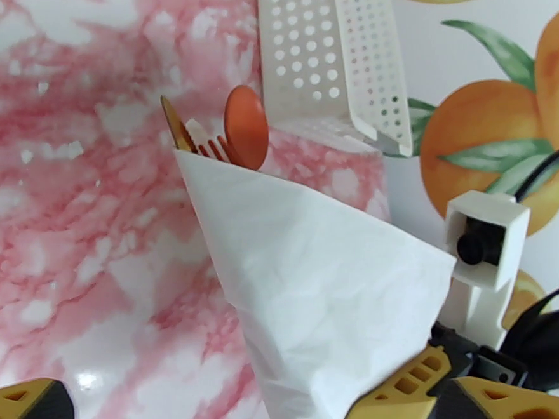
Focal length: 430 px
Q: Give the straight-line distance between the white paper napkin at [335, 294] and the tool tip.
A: 80 mm
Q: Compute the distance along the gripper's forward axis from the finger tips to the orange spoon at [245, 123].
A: 146 mm
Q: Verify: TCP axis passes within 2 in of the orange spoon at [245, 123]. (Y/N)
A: Y
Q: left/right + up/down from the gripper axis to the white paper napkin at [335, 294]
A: 40 mm right / 25 mm down
